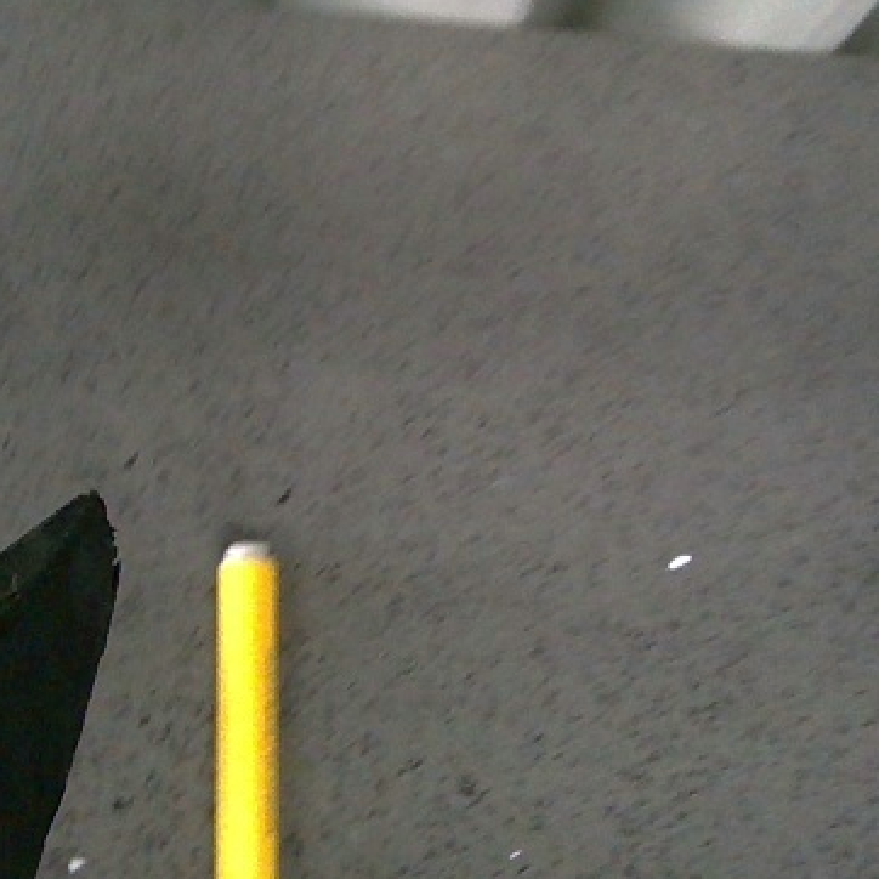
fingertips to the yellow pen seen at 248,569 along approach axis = 138 mm
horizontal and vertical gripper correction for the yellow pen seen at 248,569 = left 59 mm; down 143 mm
